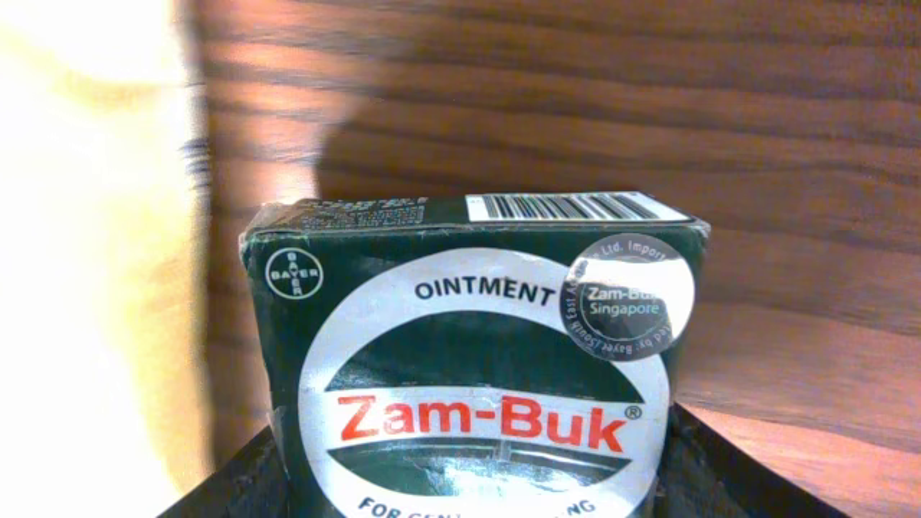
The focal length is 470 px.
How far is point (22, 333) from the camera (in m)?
0.10
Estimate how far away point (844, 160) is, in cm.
7.9
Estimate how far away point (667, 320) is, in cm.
6.5
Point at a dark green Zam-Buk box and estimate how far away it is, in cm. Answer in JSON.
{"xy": [475, 317], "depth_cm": 6.5}
